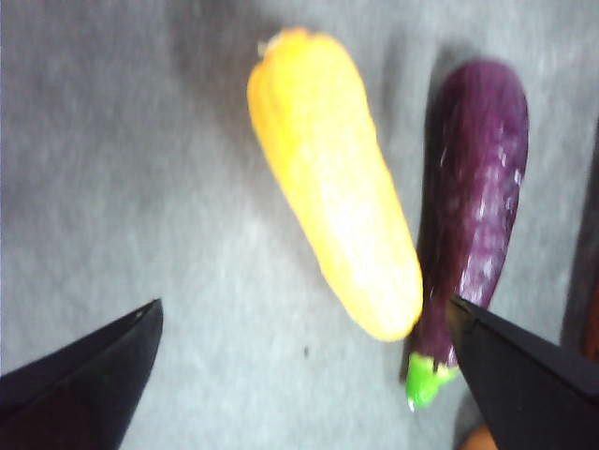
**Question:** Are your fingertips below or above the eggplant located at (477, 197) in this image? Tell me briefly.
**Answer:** The fingertips appear below the eggplant located at (477, 197) in the image.

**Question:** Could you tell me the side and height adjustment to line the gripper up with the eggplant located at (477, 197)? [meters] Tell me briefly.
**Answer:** Approximately 0.077 m to the right and 0.016 m up.

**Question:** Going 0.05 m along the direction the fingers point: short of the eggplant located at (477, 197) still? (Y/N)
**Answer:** Y.

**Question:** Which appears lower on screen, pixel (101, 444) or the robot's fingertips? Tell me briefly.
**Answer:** In the image, pixel (101, 444) appears lower than the robot's fingertips.

